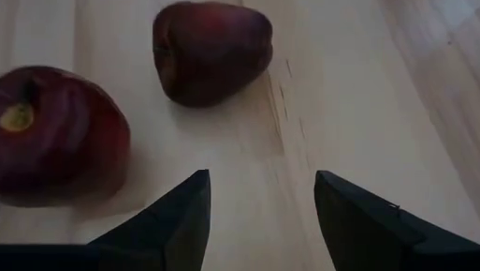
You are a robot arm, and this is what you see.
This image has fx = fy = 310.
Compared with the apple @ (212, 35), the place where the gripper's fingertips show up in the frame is lower.
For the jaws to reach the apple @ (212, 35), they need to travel 2.5 centimeters left, 4.6 centimeters up and 8.0 centimeters forward.
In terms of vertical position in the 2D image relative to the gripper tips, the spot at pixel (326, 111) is further up.
